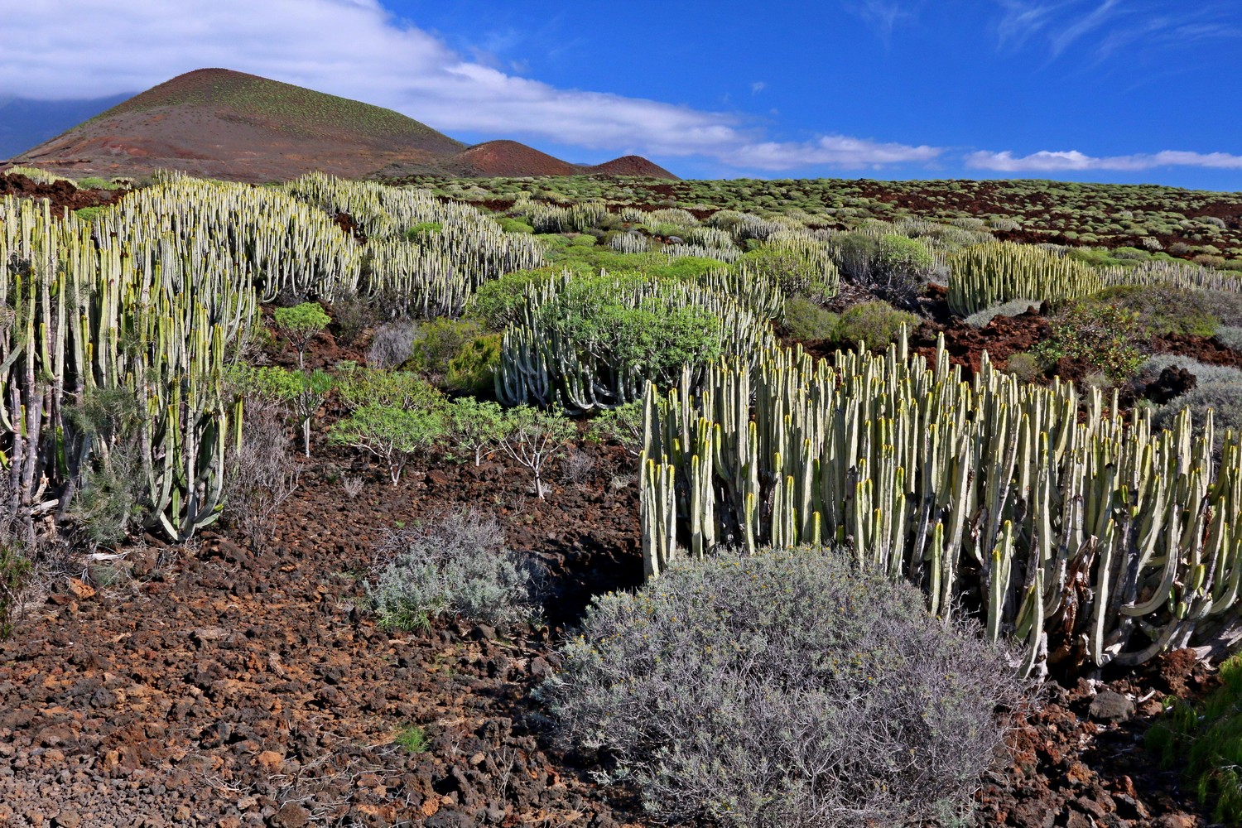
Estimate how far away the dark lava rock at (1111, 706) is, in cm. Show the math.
Edges: (1088, 706), (1135, 706)
Physical size ≈ 19.9 cm
Size in the image = 1135 − 1088 = 47 px
Focal length ≈ 820 px
Distance from the camera = focal length × physical size ÷ size in the image = 820 × 19.9 ÷ 47 = 347.2 cm
